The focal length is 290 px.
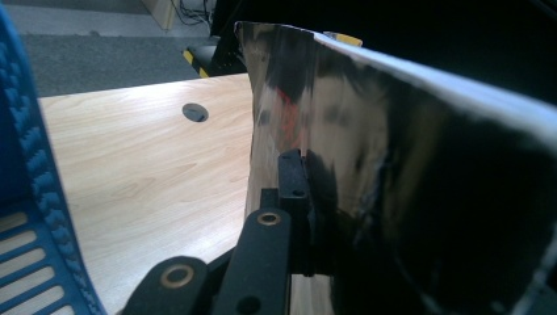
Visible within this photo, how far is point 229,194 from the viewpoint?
46.4cm

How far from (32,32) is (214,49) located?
87.2cm

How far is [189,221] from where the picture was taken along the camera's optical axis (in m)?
0.407

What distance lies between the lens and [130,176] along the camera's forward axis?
408mm

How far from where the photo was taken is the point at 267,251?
0.062m

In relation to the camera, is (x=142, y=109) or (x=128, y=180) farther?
(x=142, y=109)

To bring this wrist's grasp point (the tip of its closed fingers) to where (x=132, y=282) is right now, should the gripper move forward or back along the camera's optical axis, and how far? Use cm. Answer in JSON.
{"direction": "forward", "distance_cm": 21.7}

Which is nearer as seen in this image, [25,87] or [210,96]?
[25,87]

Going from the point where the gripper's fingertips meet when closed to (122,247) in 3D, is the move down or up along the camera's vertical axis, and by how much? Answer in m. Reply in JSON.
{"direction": "down", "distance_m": 0.103}

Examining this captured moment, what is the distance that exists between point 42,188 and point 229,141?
32.3 centimetres

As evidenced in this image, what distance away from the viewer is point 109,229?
35.5cm

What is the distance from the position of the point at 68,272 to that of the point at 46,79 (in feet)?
3.971

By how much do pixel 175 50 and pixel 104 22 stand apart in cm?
37.3

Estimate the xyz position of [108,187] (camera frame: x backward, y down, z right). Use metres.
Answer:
(-0.385, 0.040, -0.232)

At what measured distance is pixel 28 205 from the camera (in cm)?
32.0

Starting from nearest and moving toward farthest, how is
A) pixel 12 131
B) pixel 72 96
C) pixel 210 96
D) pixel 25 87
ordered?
pixel 25 87 → pixel 12 131 → pixel 72 96 → pixel 210 96

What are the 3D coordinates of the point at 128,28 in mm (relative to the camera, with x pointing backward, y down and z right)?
(-1569, -719, -837)

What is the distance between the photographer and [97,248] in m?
0.336

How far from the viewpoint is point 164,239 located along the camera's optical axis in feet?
1.235

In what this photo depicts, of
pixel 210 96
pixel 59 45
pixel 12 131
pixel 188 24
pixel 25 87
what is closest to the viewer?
pixel 25 87

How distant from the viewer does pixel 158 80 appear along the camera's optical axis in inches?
56.51

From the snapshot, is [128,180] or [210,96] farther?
[210,96]

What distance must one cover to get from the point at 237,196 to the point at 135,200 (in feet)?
0.494

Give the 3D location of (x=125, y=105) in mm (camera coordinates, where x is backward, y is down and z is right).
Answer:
(-477, -88, -258)

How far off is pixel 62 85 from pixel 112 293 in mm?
1199

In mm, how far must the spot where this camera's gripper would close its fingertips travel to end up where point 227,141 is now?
435

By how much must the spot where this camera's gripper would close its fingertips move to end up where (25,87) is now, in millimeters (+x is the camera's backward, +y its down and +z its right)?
(-37, -45, -145)
